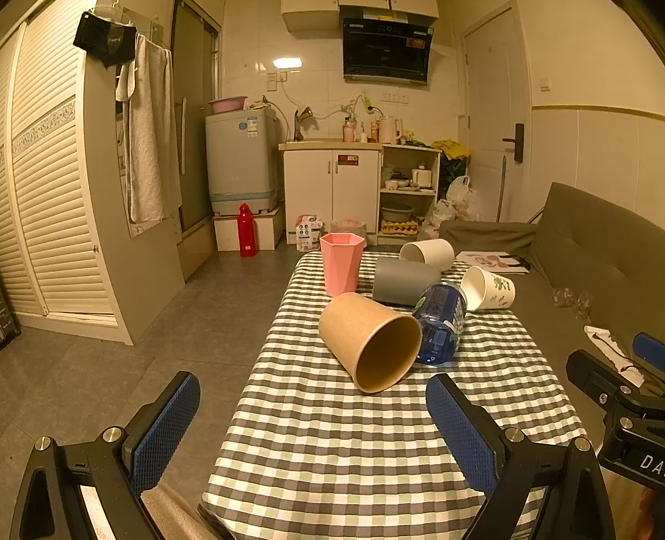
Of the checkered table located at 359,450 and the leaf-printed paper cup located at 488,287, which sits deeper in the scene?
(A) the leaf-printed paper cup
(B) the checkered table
A
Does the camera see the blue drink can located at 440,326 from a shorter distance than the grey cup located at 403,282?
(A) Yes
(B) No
A
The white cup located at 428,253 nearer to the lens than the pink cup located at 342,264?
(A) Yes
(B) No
B
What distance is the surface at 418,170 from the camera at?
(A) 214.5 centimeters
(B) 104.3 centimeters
A
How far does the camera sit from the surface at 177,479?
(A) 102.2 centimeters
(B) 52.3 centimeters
B
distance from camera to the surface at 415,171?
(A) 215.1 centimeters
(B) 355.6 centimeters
A
